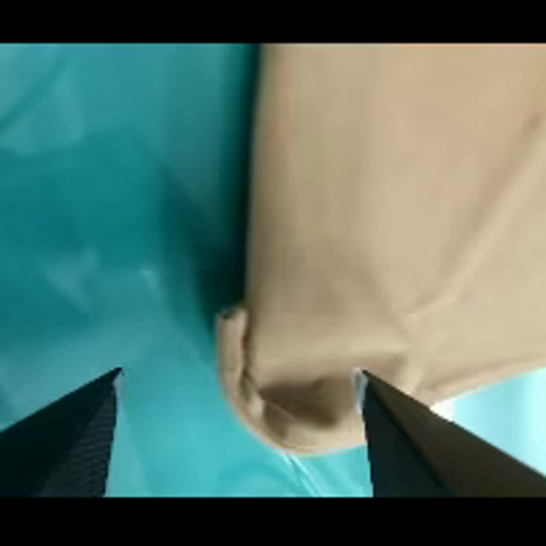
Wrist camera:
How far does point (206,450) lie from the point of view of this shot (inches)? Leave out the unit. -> 8.6
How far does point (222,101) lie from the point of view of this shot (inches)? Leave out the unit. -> 6.5
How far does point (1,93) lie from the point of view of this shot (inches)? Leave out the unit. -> 5.5
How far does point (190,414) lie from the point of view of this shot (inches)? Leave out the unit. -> 8.2
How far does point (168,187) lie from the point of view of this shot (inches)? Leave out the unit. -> 6.7
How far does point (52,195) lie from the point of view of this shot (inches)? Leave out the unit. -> 6.1
